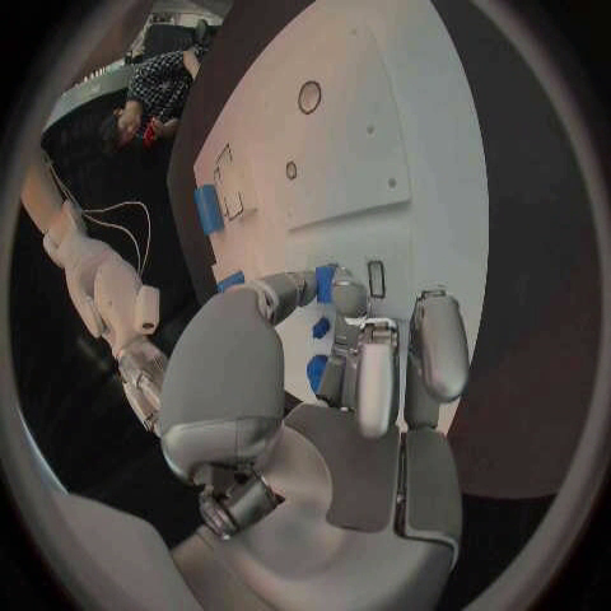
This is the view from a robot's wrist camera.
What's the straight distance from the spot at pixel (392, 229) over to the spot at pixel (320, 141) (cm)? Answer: 7.5 centimeters
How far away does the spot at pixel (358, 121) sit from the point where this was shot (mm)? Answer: 86 millimeters
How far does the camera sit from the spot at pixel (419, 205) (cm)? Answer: 8.8 centimeters
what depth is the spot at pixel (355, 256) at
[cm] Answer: 12.8 centimeters
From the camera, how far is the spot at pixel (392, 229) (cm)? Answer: 10.4 centimeters
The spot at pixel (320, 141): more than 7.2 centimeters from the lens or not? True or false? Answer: True
